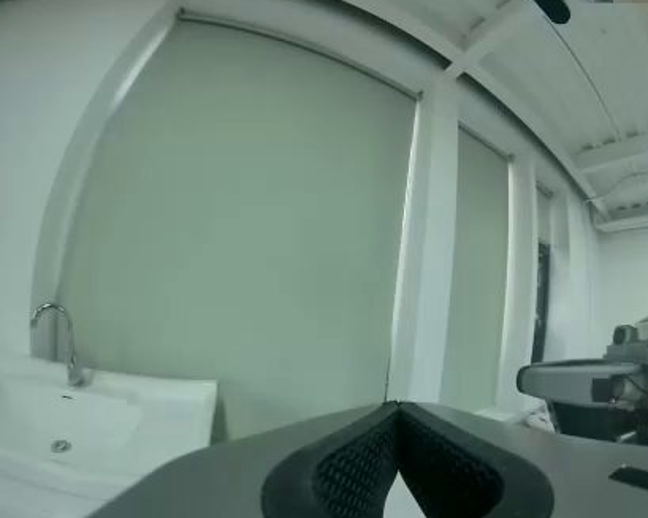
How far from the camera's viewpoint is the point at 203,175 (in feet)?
3.323

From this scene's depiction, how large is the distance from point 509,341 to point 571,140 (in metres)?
2.071

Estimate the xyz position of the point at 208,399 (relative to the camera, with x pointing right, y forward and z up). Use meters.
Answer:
(-0.417, 0.740, -0.458)

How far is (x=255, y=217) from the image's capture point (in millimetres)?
1059

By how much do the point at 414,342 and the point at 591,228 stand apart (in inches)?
127.96

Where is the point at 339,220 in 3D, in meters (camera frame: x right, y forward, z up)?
(0.073, 1.172, 0.185)

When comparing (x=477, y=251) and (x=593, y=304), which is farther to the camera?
(x=593, y=304)

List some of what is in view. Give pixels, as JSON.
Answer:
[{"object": "washbasin", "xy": [46, 436]}]

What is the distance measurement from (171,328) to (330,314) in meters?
0.664

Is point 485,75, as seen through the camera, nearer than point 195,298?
No

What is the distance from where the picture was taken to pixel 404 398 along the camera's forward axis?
1.011m

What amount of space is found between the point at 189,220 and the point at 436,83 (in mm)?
1602

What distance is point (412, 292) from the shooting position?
111.4 centimetres

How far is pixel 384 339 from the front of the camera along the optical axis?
1.165 metres

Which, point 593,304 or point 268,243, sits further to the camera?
point 593,304

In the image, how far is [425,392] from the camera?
3.295 ft

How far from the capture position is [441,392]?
3.992 feet

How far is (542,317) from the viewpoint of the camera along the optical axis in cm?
170.9
